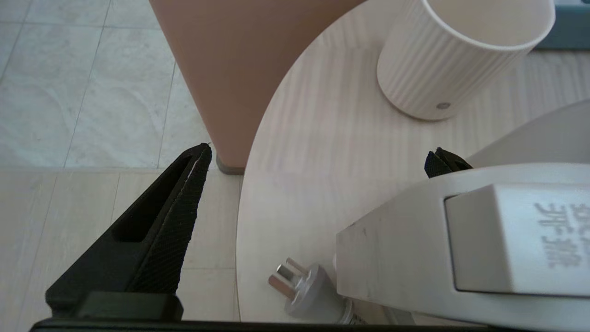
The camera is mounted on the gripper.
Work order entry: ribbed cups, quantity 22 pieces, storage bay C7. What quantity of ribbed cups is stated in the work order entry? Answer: The work order entry states a quantity of 22 pieces.
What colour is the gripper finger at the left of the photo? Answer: Black
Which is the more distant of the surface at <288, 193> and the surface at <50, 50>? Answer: It's the surface at <50, 50>.
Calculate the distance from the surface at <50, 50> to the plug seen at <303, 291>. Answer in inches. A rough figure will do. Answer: Roughly 59 inches in a straight line.
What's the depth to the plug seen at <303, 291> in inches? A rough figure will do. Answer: I'd estimate 7 inches.
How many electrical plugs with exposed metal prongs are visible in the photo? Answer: One
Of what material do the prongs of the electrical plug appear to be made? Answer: Metal
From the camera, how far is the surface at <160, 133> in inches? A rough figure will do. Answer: Close to 43 inches.
